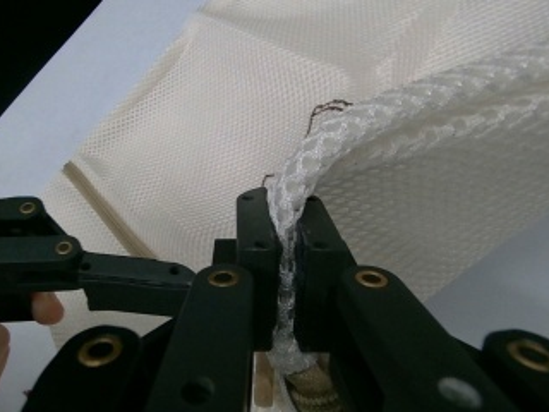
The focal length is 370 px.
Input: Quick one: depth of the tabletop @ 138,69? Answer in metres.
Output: ~0.346 metres.
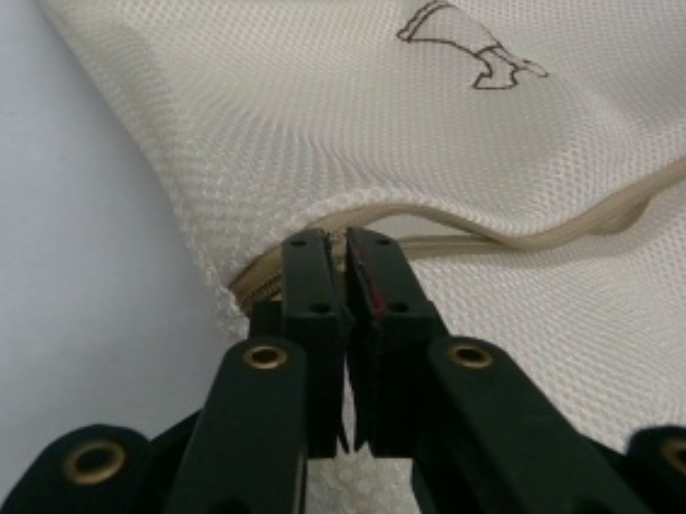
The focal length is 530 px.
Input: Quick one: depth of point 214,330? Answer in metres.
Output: ~0.175 metres.
